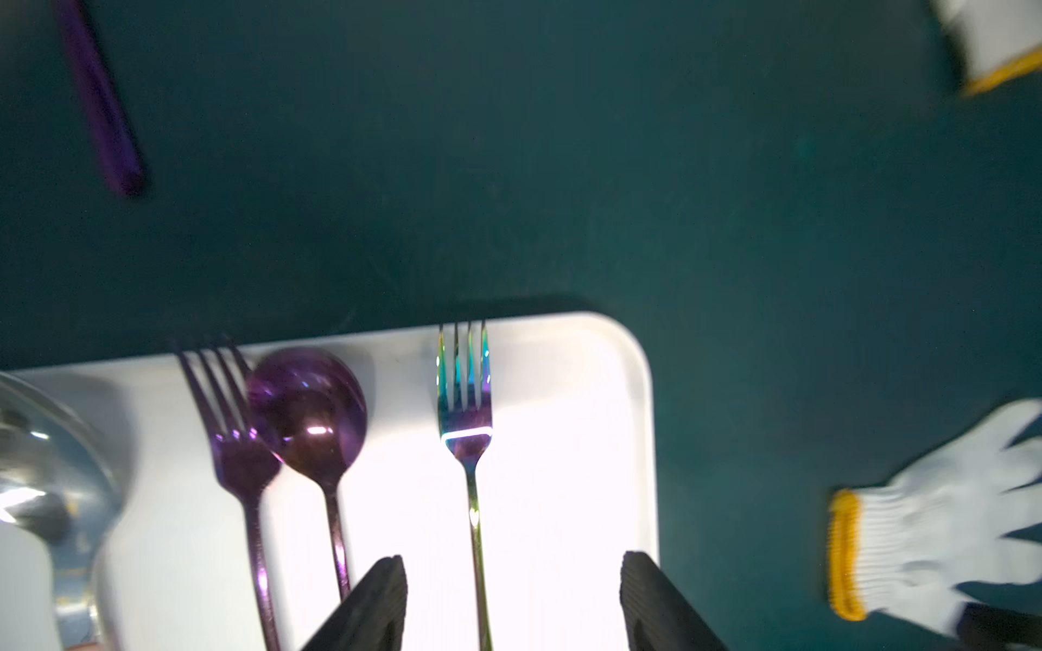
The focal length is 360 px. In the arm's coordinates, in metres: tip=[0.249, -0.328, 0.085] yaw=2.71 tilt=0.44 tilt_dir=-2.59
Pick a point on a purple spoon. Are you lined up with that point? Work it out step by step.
Purple spoon: pixel (310, 410)
Going straight down, the gripper lands at: (477, 438)
Gap right in the picture ≈ -0.063 m
Gap up in the picture ≈ 0.019 m
Picture right, in the arm's axes = (cos(yaw), sin(yaw)) = (cos(2.71), sin(2.71)) = (-0.908, 0.418)
Picture up, in the arm's axes = (-sin(yaw), cos(yaw)) = (-0.418, -0.908)
Move = gap right × picture right + gap up × picture up = -0.063 × (-0.908, 0.418) + 0.019 × (-0.418, -0.908) = (0.049, -0.044) m
New position = tip + move = (0.249, -0.328) + (0.049, -0.044) = (0.298, -0.372) m
Distance to move = √(0.049² + (-0.044)²) = 0.066 m
Lined up (within 0.02 m)? 0.066 ≥ 0.02, so no
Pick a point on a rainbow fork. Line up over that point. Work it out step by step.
Rainbow fork: pixel (464, 406)
Going straight down, the gripper lands at: (477, 438)
Gap right in the picture ≈ -0.005 m
Gap up in the picture ≈ 0.014 m
Picture right, in the arm's axes = (cos(yaw), sin(yaw)) = (cos(2.71), sin(2.71)) = (-0.908, 0.418)
Picture up, in the arm's axes = (-sin(yaw), cos(yaw)) = (-0.418, -0.908)
Move = gap right × picture right + gap up × picture up = -0.005 × (-0.908, 0.418) + 0.014 × (-0.418, -0.908) = (-0.001, -0.015) m
New position = tip + move = (0.249, -0.328) + (-0.001, -0.015) = (0.248, -0.343) m
Distance to move = √((-0.001)² + (-0.015)²) = 0.015 m
Lined up before moving (within 0.02 m)? 0.015 < 0.02, so yes
